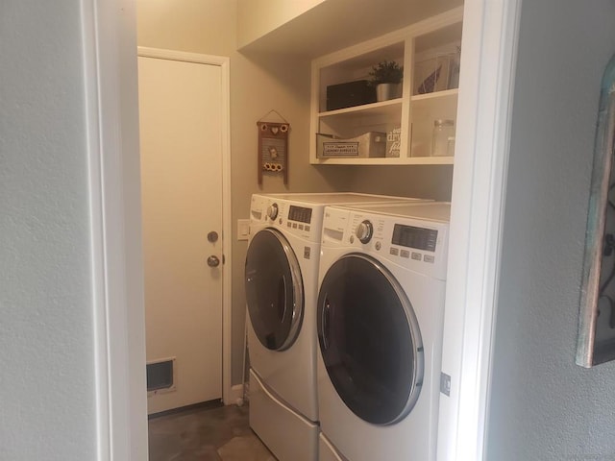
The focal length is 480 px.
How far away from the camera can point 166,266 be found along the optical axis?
261cm

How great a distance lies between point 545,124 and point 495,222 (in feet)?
0.87

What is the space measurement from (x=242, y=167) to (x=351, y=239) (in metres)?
1.23

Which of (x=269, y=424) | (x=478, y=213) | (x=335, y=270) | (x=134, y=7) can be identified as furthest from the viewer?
(x=269, y=424)

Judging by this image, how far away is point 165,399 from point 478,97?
2.38 m

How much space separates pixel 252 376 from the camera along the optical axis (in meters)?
2.47

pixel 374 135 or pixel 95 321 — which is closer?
pixel 95 321

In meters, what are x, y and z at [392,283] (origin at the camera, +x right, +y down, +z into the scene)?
(0.26, 0.16, 1.46)

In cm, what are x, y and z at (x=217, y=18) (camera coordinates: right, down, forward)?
(-48, -113, 254)

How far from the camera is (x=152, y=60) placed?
2.43 meters

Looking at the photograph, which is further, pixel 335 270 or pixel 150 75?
pixel 150 75

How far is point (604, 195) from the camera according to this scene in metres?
1.21

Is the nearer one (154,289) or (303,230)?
(303,230)

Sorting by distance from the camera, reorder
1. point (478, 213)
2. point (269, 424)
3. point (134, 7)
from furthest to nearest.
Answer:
point (269, 424) > point (478, 213) > point (134, 7)

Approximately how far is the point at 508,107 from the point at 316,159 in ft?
6.07

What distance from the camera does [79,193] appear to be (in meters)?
0.75

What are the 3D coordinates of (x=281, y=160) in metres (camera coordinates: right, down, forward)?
(-0.16, -0.41, 2.80)

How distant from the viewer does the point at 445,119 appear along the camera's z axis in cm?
204

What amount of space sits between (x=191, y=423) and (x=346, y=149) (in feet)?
5.74

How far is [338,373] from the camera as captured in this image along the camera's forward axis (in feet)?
5.77

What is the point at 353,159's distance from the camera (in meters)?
2.57

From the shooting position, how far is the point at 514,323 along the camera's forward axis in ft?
3.80

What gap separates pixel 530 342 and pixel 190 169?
1.94 metres
